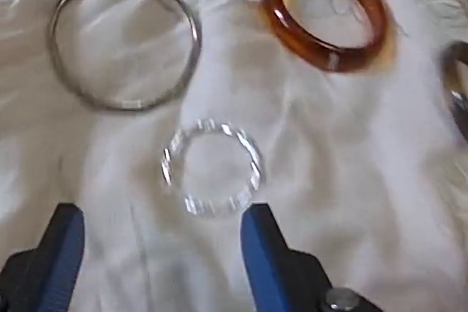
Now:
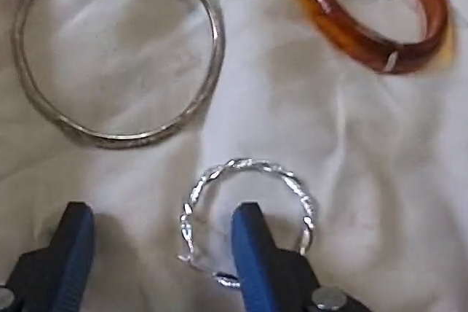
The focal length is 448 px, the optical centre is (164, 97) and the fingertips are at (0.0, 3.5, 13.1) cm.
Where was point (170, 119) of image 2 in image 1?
[159, 94]
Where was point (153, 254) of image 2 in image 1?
[141, 185]
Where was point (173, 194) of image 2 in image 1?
[159, 146]
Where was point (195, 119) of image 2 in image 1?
[178, 96]
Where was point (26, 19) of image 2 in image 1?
[58, 20]
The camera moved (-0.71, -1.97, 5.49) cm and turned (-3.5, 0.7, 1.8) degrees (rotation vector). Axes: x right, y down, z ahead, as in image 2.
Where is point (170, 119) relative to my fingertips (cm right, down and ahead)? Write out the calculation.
In image 1: (159, 94)
Lens distortion: small
Corrected for the turn = (159, 94) rotated by (3.5, -0.7, -1.8) degrees = (153, 67)
Shift in y = 67 - 119 = -52 px
Pixels from centre = 67 - 97 = -30 px
Depth = (focal length * move down - pixels from centre * move ahead) / shift = (448 * (-1.97) - (-30) * 5.49) / (-52) = (-882.56 - (-164.7)) / (-52) = -717.86 / (-52) = 13.8 cm
Right of the camera = (x - centre x) * depth / focal length = (170 - 164) * 13.8 / 448 = 0.2 cm
Down from the camera = (y - centre y) * depth / focal length = (119 - 97) * 13.8 / 448 = 0.7 cm
Offset = (right, down, depth) - fingertips = (0.2, 0.7, 13.8) - (0.0, 3.5, 13.1) = (0.2, -2.8, 0.7) cm
Is that point where the fingertips would close? no
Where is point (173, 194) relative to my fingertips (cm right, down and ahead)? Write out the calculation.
In image 1: (159, 146)
Lens distortion: small
Corrected for the turn = (159, 146) rotated by (3.5, -0.7, -1.8) degrees = (155, 119)
Shift in y = 119 - 194 = -75 px
Pixels from centre = 119 - 97 = 22 px
Depth = (focal length * move down - pixels from centre * move ahead) / shift = (448 * (-1.97) - 22 * 5.49) / (-75) = (-882.56 - 120.78) / (-75) = -1003.34 / (-75) = 13.4 cm
Right of the camera = (x - centre x) * depth / focal length = (173 - 164) * 13.4 / 448 = 0.3 cm
Down from the camera = (y - centre y) * depth / focal length = (194 - 97) * 13.4 / 448 = 2.9 cm
Offset = (right, down, depth) - fingertips = (0.3, 2.9, 13.4) - (0.0, 3.5, 13.1) = (0.3, -0.6, 0.3) cm
Is that point where the fingertips would close? yes
